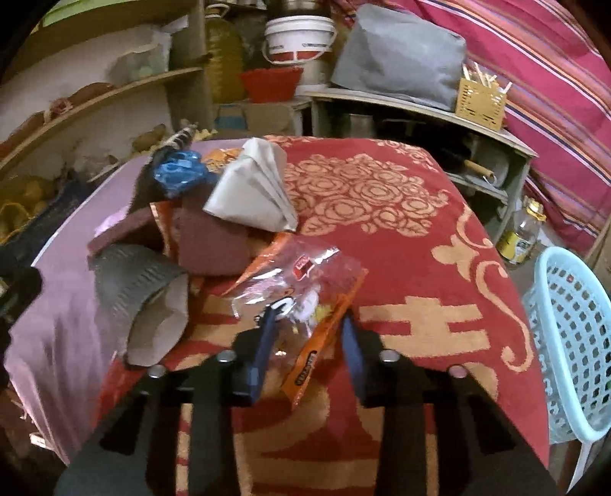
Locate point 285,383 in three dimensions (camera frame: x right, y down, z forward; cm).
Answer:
(-1.2, 7.3, 11.4)

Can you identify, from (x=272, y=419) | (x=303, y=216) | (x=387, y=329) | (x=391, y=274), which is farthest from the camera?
(x=303, y=216)

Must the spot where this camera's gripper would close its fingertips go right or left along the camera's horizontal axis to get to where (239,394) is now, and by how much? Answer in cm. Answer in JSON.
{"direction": "left", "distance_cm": 2.2}

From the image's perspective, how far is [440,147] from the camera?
64.2 centimetres

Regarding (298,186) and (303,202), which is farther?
(298,186)

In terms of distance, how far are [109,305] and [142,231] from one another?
6.0 cm

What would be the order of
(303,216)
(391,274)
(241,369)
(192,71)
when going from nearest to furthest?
(241,369) < (391,274) < (303,216) < (192,71)

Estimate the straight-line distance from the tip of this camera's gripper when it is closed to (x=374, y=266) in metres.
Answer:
0.08

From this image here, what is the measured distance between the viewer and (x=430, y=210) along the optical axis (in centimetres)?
23.6

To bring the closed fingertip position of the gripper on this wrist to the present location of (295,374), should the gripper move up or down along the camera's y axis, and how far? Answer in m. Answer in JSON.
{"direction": "down", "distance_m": 0.029}

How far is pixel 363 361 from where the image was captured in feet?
0.25

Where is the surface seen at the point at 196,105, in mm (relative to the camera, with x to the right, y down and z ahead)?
(-408, -536, 675)

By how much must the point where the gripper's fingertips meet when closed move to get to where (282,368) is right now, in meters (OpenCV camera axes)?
(-0.015, 0.031, -0.007)

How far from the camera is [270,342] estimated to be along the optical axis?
10.1cm

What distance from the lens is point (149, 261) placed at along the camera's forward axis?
0.402ft

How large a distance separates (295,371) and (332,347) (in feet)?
0.10

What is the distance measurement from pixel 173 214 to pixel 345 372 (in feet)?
0.55

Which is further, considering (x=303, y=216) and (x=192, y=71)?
(x=192, y=71)

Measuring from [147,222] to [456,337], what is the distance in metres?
0.23

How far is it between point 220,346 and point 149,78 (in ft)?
2.40

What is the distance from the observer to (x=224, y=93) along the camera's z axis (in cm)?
73.2

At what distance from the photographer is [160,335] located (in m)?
0.13

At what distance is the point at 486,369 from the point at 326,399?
0.364 ft

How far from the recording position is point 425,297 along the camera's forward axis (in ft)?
0.52

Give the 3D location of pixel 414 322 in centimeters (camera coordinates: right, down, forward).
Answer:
(7.4, 4.9, 14.5)

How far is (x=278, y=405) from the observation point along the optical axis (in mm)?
110

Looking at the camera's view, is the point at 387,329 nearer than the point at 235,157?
Yes
